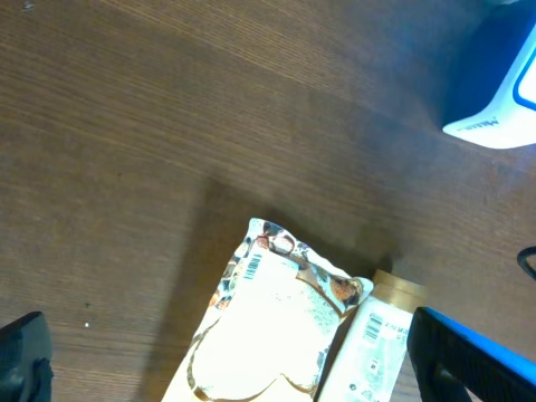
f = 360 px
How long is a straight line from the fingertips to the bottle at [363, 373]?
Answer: approx. 286 mm
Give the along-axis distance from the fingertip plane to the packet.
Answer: approx. 169 mm
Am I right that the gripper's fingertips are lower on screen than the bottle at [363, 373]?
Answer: no
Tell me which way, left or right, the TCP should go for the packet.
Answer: right
